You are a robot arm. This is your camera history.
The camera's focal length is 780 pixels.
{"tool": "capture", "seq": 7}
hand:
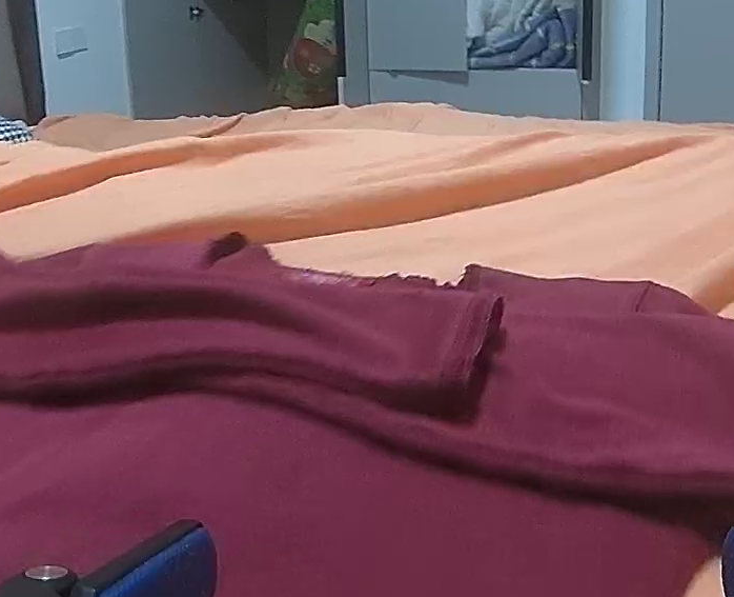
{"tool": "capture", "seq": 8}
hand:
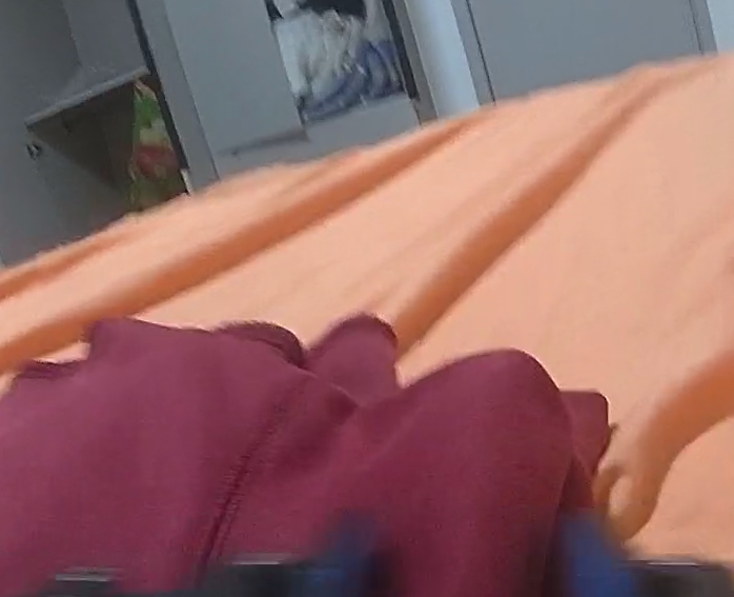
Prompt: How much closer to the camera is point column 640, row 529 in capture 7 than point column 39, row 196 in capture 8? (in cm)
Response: 292.8 cm

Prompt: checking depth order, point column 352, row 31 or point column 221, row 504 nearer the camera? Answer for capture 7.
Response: point column 221, row 504

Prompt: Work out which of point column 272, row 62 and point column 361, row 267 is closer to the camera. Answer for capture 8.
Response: point column 361, row 267

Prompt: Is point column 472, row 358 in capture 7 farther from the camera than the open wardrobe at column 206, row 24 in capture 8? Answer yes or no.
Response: no

